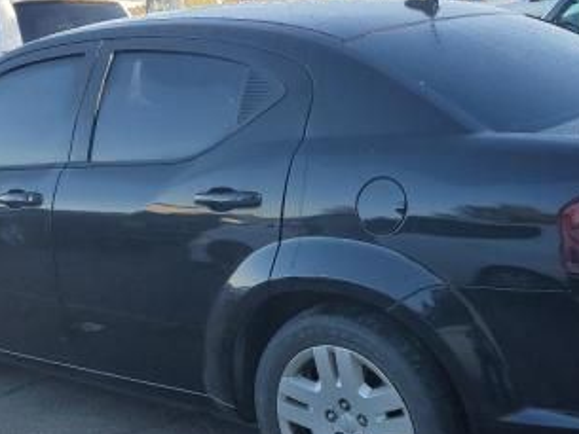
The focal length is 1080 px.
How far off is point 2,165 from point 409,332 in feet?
6.89

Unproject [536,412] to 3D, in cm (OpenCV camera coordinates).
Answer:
(69, 55, 298)

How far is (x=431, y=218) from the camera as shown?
308 centimetres

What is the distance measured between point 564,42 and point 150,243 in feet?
5.70

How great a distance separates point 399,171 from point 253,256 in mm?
603

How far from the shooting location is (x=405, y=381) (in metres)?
3.16

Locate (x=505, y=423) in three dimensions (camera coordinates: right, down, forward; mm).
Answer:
(616, 588, 3023)

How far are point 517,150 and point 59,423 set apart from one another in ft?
8.35

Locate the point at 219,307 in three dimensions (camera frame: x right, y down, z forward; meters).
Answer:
(-0.24, 0.31, 3.62)

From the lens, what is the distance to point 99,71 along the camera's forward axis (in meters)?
4.19

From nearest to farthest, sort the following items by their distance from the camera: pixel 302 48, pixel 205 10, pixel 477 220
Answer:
pixel 477 220, pixel 302 48, pixel 205 10

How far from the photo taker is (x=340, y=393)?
3.35m

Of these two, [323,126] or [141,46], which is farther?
[141,46]

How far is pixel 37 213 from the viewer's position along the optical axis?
425 centimetres

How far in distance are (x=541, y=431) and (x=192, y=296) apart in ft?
4.37

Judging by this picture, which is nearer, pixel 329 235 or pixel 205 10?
pixel 329 235

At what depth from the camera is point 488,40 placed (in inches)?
152

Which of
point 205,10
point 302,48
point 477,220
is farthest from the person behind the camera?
point 205,10

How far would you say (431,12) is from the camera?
161 inches

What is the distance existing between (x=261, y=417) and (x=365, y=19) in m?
1.45

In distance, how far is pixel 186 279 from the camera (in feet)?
12.3

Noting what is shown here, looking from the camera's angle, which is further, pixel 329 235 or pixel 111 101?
pixel 111 101

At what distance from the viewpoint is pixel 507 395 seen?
3.01 metres
